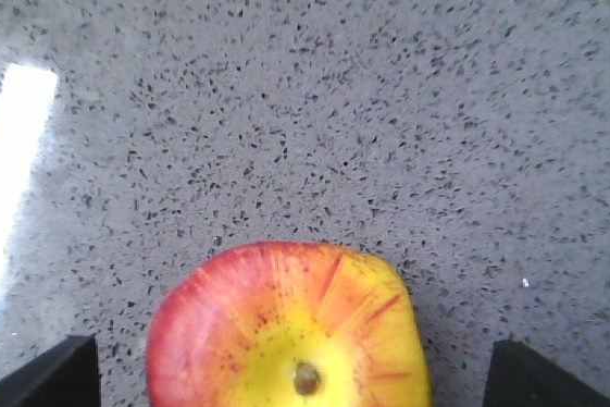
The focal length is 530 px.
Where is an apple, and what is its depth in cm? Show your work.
Position in the image: (288, 381)
Endpoints: (148, 381), (428, 381)
Size in pixels = 428 − 148 = 280 px
True size ≈ 6.1 cm
Depth = focal length × true size / size in pixels = 530 × 6.1 / 280 = 11.5 cm
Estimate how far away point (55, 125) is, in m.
0.181
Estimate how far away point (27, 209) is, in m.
0.177
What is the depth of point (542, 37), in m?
0.197
